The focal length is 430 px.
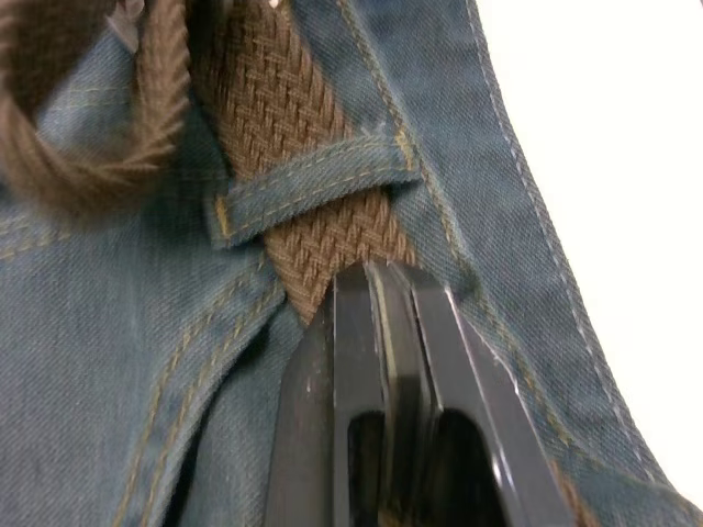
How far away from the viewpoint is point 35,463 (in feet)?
0.275

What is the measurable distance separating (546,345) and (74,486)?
0.101m

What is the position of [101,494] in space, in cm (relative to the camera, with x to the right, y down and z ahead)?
(-4.7, 4.4, 8.1)

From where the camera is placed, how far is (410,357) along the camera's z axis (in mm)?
61

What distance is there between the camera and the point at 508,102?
113mm

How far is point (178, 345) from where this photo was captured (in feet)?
0.292

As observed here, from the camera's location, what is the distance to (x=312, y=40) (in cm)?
10.7

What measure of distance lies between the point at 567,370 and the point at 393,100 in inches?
2.92

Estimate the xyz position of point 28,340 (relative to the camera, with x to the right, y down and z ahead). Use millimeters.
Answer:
(-68, 17, 90)

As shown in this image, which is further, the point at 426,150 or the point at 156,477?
the point at 426,150

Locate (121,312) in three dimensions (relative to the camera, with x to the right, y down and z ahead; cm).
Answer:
(-4.9, 1.1, 9.3)

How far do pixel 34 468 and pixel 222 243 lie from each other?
5.7 cm

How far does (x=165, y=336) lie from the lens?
0.296 ft

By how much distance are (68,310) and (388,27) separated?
0.104 metres

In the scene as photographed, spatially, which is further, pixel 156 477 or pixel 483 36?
pixel 483 36

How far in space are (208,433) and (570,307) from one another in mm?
82

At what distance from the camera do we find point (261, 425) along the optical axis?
0.083 meters

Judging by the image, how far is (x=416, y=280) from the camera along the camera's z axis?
0.075m

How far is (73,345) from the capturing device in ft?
0.299

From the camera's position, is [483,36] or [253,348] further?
[483,36]

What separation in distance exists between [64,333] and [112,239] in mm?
22
